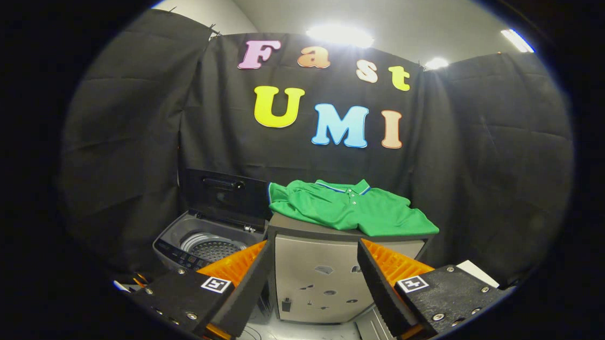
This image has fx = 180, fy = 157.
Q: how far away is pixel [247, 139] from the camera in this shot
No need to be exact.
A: I'd estimate 105 cm.
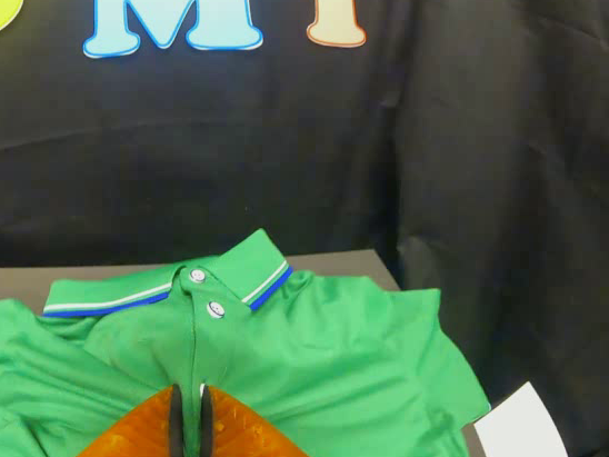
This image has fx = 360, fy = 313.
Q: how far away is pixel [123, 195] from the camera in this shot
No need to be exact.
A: I'd estimate 71 cm.
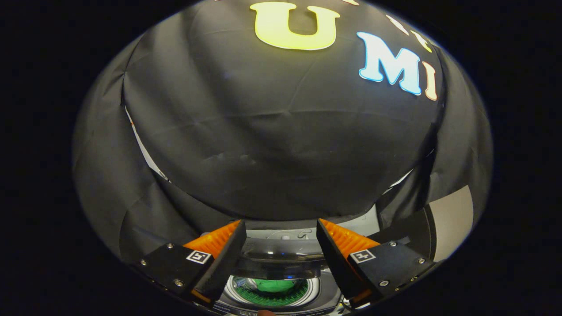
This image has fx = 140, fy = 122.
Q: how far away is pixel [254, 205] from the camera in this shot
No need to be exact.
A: I'd estimate 77 cm.
